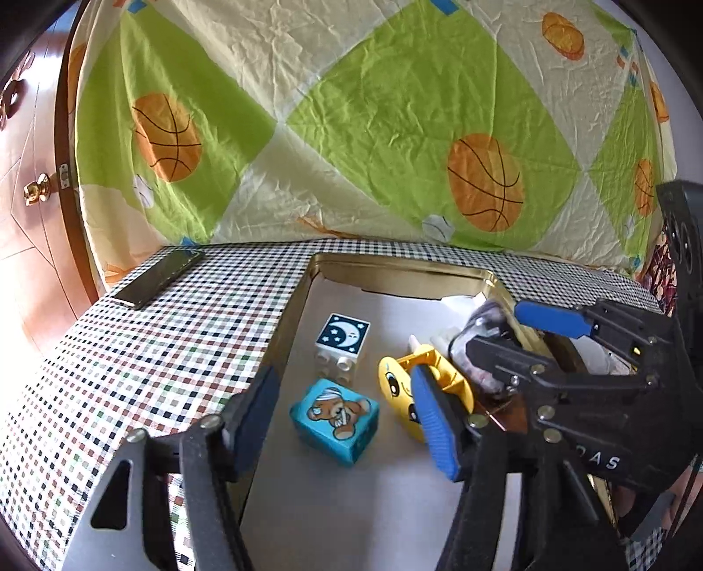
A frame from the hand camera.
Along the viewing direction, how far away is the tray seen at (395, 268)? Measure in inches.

10.8 in

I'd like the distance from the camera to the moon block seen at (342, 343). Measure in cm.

18.0 cm

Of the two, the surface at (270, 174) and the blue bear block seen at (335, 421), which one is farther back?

the surface at (270, 174)

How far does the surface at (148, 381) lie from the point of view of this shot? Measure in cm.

17.7 cm

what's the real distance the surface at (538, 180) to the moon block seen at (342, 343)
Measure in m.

0.433 m

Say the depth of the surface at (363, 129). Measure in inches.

12.4 in

